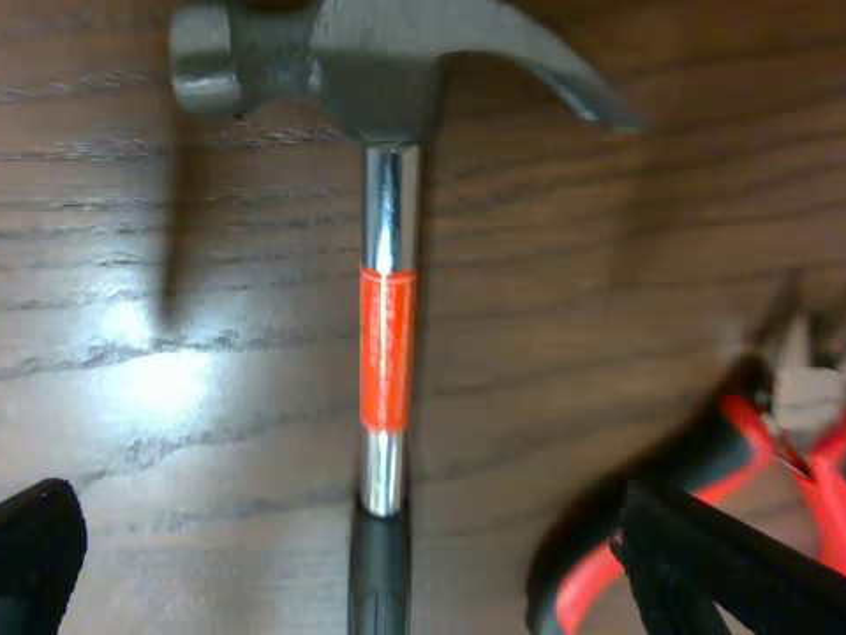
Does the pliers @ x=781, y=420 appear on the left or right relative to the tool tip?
Right.

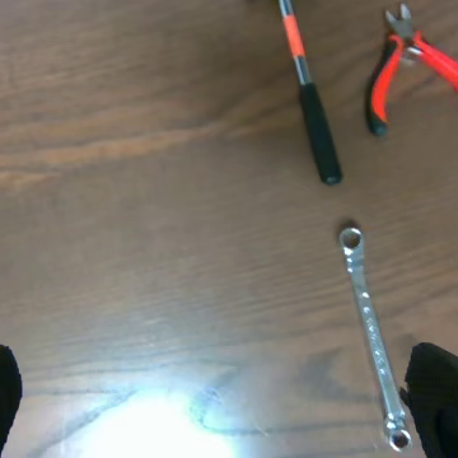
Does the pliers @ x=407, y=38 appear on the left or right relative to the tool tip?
Right.

